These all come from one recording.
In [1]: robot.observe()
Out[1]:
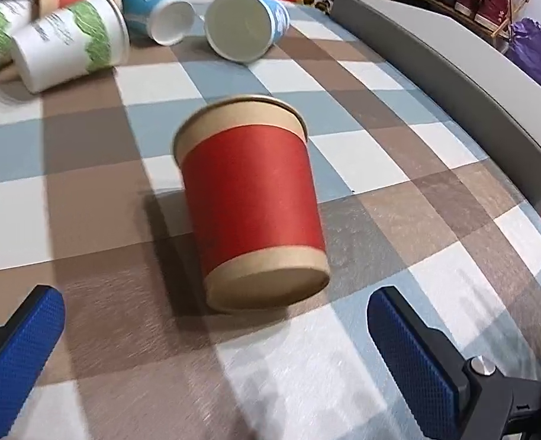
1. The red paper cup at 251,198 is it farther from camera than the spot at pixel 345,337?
no
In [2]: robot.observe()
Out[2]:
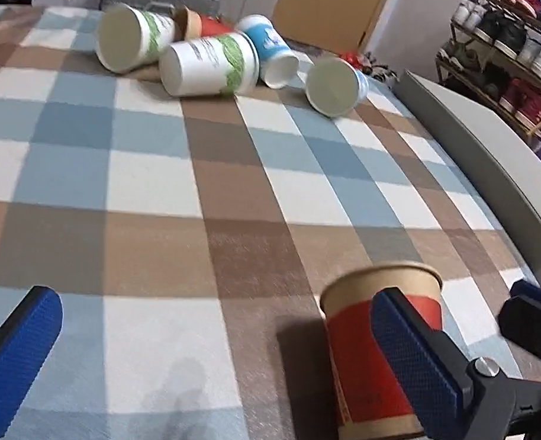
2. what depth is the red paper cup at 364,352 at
156 mm from the camera.
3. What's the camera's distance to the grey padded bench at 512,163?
It's about 485 mm away.
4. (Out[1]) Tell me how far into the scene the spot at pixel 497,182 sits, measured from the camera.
It's about 319 mm away.
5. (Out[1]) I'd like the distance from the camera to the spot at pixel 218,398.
Looks like 139 mm.
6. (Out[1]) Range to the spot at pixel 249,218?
Roughly 138 mm from the viewpoint.
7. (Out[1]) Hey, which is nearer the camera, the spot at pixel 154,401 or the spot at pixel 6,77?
It looks like the spot at pixel 154,401 is nearer.
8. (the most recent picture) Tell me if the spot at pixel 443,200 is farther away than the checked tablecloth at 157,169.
yes
